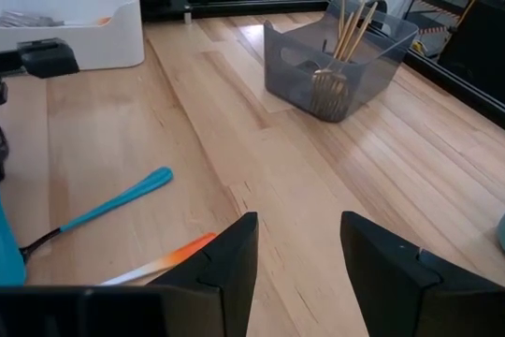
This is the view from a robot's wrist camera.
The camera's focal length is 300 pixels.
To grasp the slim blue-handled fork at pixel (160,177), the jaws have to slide left.
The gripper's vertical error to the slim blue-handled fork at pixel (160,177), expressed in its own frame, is 0.047 m down.
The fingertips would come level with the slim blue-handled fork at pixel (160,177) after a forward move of 0.158 m.
